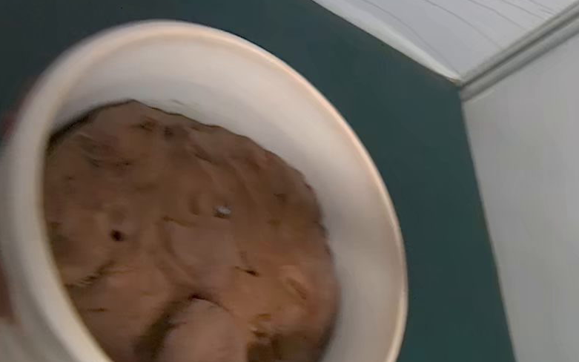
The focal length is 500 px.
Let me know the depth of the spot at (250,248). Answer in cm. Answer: 30.0 centimetres
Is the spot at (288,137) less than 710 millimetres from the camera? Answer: Yes
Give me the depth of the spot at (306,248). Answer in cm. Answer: 32.4 centimetres
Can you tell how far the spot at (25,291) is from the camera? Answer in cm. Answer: 19.5 centimetres
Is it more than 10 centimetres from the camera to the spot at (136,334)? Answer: Yes
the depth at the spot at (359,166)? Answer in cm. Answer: 31.0 centimetres
